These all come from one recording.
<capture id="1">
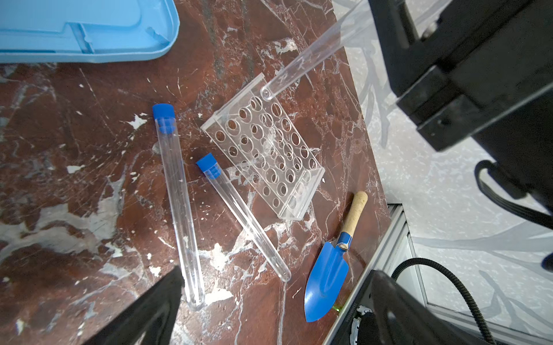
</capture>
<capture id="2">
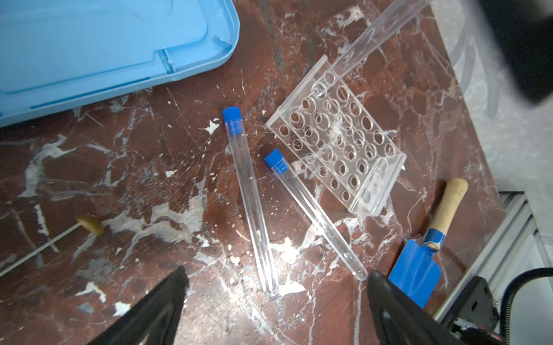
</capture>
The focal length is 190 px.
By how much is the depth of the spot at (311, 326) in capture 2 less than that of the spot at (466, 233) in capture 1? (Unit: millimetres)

245 millimetres

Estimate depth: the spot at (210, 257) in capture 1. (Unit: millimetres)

180 millimetres

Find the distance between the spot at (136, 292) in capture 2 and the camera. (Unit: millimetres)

141 millimetres

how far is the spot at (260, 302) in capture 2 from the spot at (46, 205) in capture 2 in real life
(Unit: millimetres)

170 millimetres

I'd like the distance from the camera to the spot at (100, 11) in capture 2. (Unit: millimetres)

144 millimetres

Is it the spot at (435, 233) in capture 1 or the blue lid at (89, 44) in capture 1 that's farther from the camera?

the spot at (435, 233) in capture 1

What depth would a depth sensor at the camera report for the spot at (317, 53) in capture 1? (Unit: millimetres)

152 millimetres

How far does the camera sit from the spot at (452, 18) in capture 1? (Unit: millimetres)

79 millimetres

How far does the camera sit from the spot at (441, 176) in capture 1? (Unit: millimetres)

428 millimetres

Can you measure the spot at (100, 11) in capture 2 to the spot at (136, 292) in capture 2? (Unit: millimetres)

196 millimetres

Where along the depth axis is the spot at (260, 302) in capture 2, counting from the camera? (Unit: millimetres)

173 millimetres

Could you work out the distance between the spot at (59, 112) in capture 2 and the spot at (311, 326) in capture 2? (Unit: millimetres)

263 millimetres

